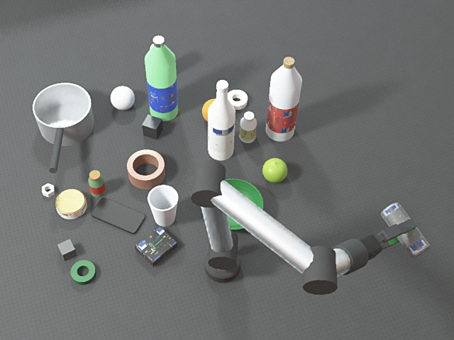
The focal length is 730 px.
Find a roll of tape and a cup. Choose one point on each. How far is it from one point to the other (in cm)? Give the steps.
Roll of tape: pixel (81, 266), depth ≈ 196.0 cm
Cup: pixel (163, 202), depth ≈ 205.5 cm
Offset across the image ≈ 27.1 cm
Depth offset = 205.5 − 196.0 = 9.5 cm
Total distance = √(offset across the image² + depth offset²) = √(27.1² + 9.5²) = 28.7 cm
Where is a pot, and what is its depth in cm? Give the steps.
Position in the image: (63, 112)
Opposite edges: (41, 132), (93, 118)
Size in pixels = √((93 − 41)² + (132 − 118)²) = 54 px
Actual size ≈ 15.8 cm
Distance from the camera = focal length × actual size ÷ size in pixels = 730 × 15.8 ÷ 54 = 213.6 cm
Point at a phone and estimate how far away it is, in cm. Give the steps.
Position in the image: (118, 215)
Opposite edges: (96, 206), (140, 225)
Size in pixels = √((140 − 96)² + (225 − 206)²) = 48 px
Actual size ≈ 14.2 cm
Distance from the camera = focal length × actual size ÷ size in pixels = 730 × 14.2 ÷ 48 = 216.0 cm
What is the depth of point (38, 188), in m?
2.116
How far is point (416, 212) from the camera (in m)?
2.096
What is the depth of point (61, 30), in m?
2.474
